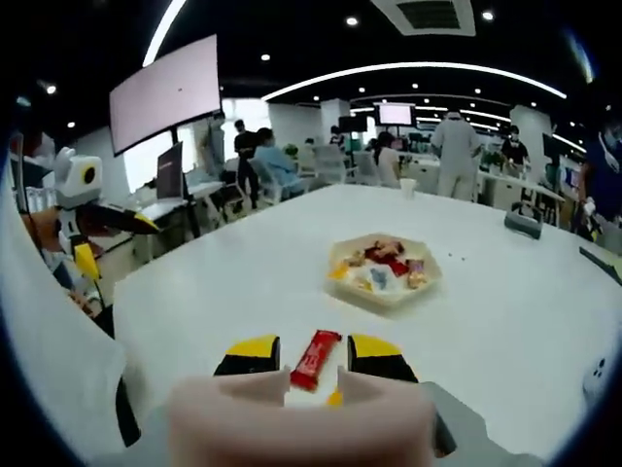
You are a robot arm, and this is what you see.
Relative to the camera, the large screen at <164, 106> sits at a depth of 0.499 m.
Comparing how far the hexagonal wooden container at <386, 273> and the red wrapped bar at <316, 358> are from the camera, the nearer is the red wrapped bar.
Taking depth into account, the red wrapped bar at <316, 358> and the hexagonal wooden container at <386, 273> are 0.192 m apart.
